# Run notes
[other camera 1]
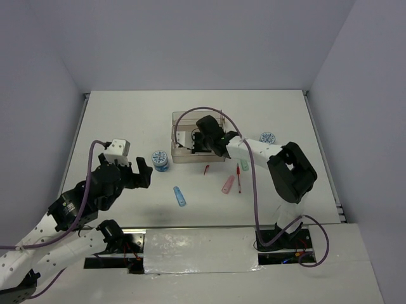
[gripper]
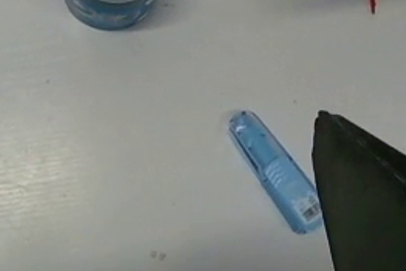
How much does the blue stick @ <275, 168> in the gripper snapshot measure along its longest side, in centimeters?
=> 8.6 cm
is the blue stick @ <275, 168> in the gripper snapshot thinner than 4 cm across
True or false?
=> true
